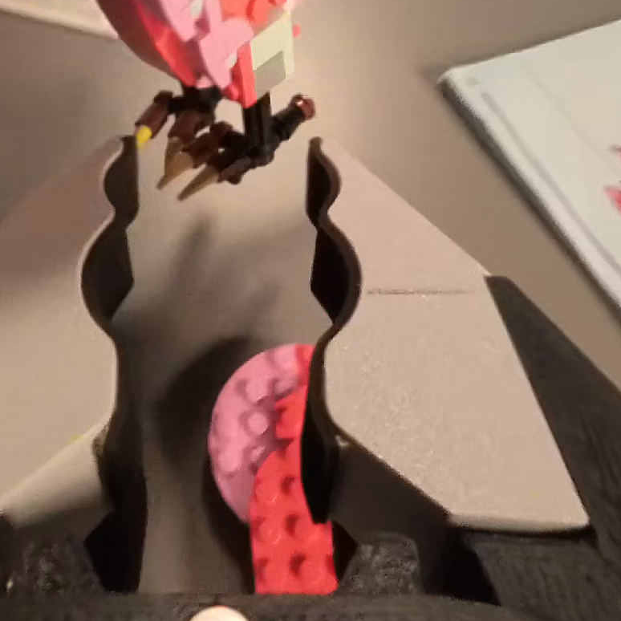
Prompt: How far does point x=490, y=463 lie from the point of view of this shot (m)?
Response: 0.075 meters

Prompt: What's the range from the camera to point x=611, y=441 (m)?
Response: 0.079 meters

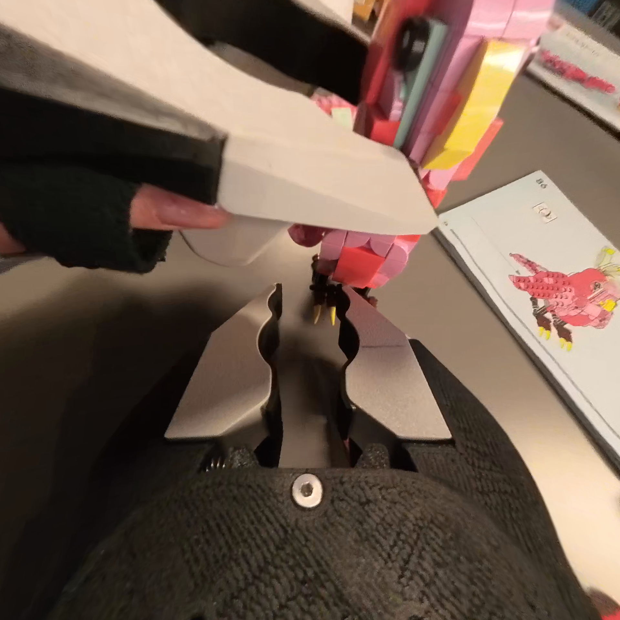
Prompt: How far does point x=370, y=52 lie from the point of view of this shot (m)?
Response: 0.068 meters

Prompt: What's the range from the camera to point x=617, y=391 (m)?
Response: 0.159 meters

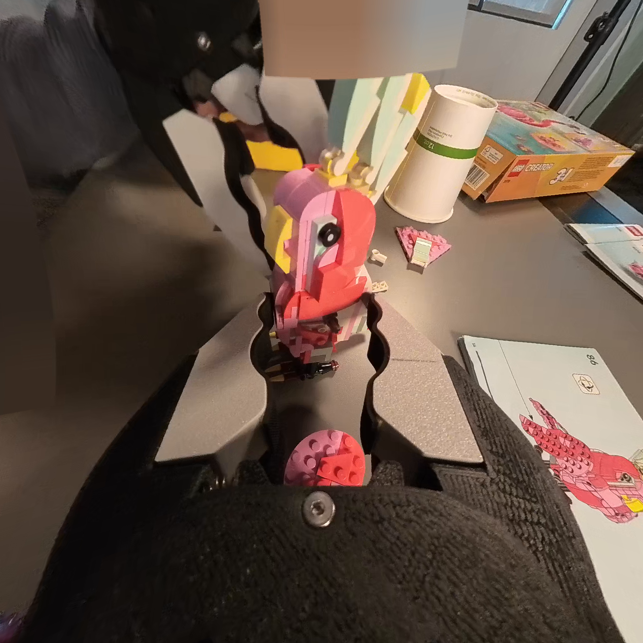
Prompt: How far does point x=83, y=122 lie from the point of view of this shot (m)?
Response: 0.220 meters

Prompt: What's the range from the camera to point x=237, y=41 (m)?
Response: 0.117 meters

